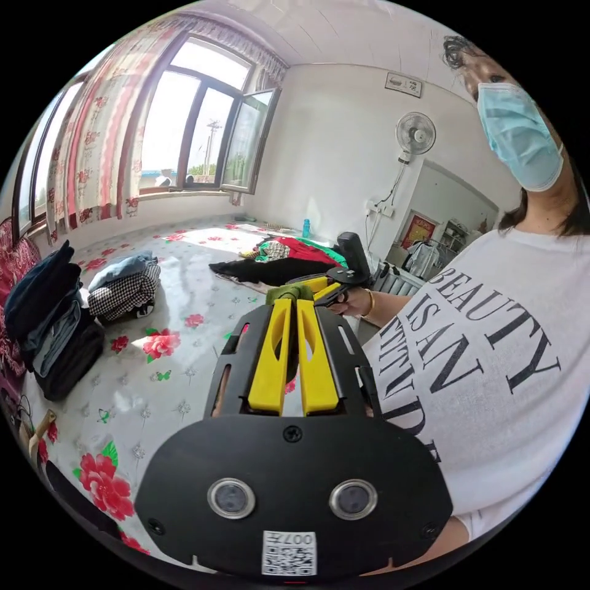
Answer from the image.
Prompt: camera to point 200,184 longer than camera to point 183,168? (yes/no)
Response: Yes.

Prompt: camera to point 423,259 longer than camera to point 225,225? (yes/no)
Response: Yes.

Prompt: camera to point 260,364 longer than camera to point 188,212? (yes/no)
Response: No.

Prompt: Q: distance between point 188,212 and point 260,364? Roughly is fine.
Response: ~2.2m.

